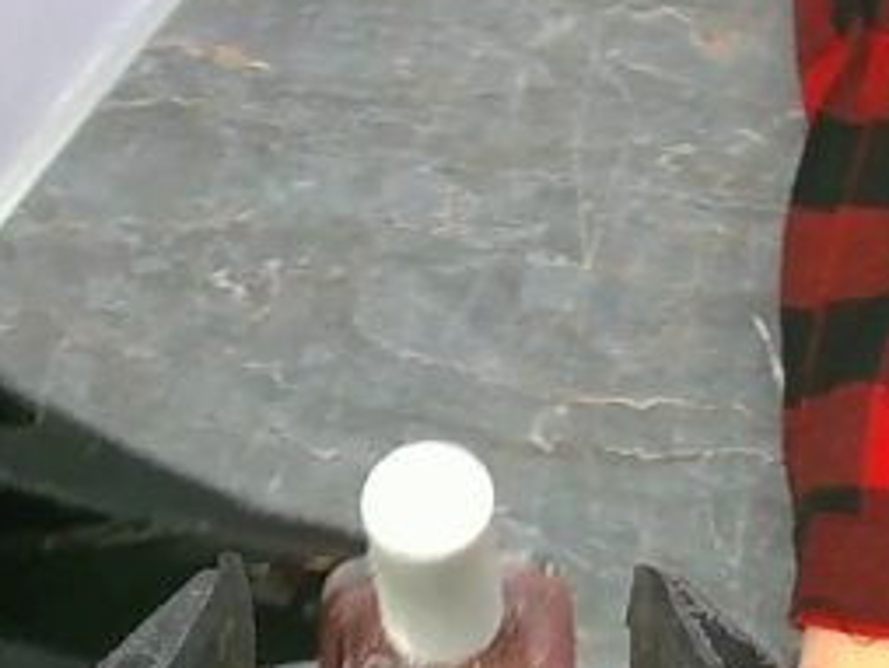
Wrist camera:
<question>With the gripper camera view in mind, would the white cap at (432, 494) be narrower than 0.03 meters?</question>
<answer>Yes</answer>
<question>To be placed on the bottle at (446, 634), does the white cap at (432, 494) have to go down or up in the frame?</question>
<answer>Down</answer>
